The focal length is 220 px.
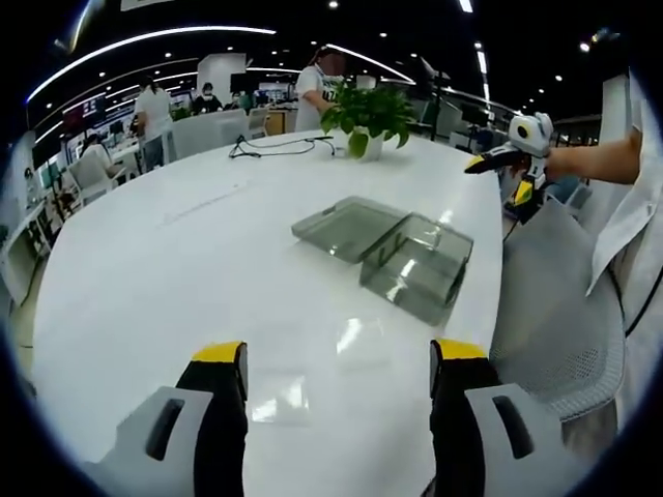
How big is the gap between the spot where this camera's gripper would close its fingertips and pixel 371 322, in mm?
120

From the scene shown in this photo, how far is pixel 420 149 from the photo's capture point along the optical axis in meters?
1.095

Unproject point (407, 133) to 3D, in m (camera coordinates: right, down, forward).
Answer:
(0.248, -0.399, 0.660)

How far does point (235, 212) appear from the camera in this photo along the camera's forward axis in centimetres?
38.9

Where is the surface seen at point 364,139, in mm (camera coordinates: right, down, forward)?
(90, -353, 648)

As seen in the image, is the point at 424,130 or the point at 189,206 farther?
the point at 424,130

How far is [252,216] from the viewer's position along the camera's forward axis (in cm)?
38.0

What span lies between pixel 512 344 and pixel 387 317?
0.179 m

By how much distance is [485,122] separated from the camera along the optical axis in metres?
3.574

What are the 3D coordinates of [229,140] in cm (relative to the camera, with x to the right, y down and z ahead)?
(-57.7, -57.7, 97.4)

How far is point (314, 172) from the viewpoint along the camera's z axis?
59.2cm

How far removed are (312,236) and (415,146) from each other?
3.869 ft

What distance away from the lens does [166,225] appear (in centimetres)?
34.2

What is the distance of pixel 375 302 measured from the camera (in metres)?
0.250

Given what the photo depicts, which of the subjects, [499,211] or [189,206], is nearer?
[189,206]

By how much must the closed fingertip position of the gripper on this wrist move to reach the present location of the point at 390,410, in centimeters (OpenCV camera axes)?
(4.4, 8.6, 3.4)

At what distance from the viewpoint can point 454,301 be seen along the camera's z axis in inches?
10.04

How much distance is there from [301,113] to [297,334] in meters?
1.643

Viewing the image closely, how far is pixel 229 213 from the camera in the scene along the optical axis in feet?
1.262

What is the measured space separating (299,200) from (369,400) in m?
0.382

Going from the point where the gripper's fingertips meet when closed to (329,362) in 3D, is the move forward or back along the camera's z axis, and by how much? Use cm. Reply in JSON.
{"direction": "forward", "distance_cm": 7.2}

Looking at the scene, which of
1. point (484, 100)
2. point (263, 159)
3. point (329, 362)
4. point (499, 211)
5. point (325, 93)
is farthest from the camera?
point (484, 100)

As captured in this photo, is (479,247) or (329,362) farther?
(479,247)

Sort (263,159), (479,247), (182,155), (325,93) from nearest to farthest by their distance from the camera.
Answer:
(479,247) → (263,159) → (182,155) → (325,93)

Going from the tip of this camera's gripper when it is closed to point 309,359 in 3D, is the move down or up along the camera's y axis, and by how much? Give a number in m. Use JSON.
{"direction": "down", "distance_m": 0.049}

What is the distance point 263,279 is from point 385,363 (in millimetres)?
176

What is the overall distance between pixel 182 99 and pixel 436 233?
22.169ft
